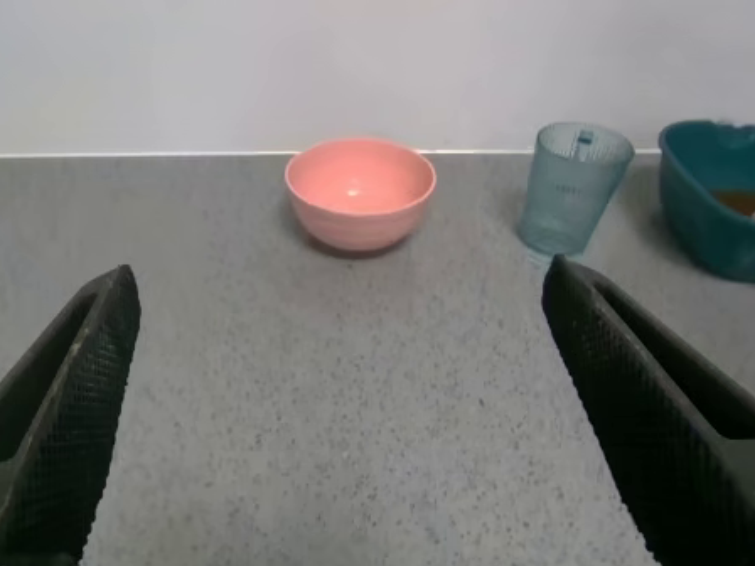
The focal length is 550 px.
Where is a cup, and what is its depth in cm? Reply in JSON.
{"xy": [575, 186], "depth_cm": 49.9}
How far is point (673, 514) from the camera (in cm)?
7.8
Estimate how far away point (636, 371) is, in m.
0.087
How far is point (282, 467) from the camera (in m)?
0.385
